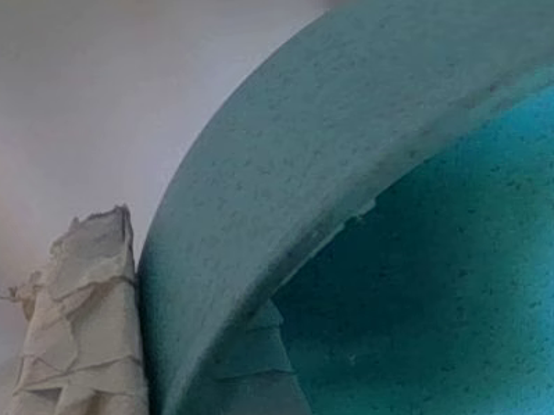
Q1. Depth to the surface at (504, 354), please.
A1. Approximately 19.5 cm

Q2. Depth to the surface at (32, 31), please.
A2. Approximately 39.8 cm

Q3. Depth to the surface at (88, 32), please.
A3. Approximately 41.0 cm

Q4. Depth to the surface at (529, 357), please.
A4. Approximately 19.5 cm

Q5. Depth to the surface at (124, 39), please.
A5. Approximately 41.9 cm

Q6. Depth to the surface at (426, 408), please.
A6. Approximately 19.4 cm

